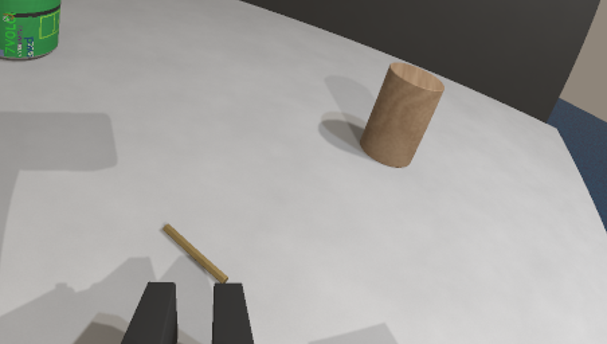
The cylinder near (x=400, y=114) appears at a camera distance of 30 cm.
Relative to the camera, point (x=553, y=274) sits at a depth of 27 cm.
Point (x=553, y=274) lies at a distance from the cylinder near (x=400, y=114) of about 16 cm.
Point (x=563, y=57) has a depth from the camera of 56 cm.
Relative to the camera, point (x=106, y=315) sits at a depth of 16 cm.
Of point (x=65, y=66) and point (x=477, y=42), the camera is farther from point (x=477, y=42).
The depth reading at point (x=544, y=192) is 37 cm.
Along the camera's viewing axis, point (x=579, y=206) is 37 cm out.
